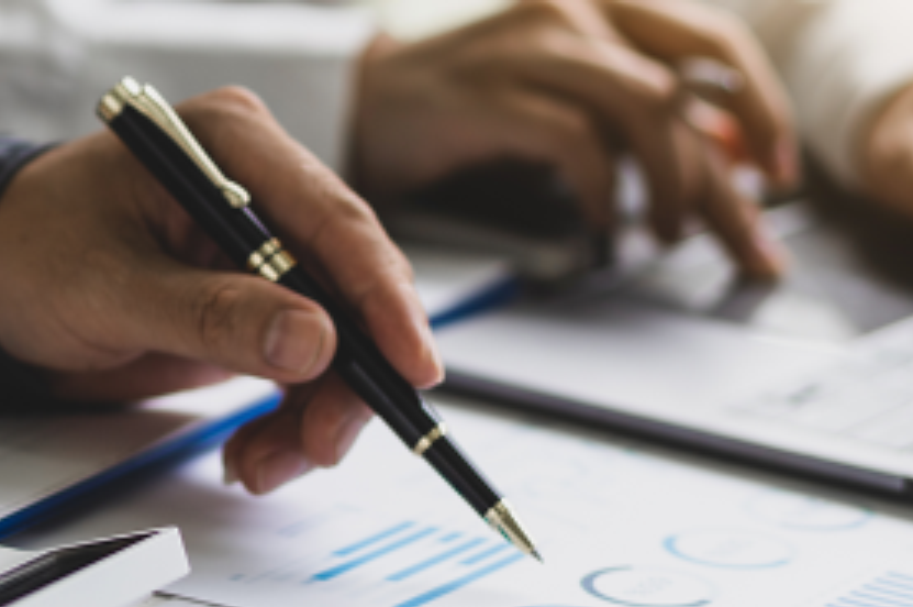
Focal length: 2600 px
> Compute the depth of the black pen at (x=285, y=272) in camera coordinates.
The camera is separated from the black pen at (x=285, y=272) by 56 centimetres.
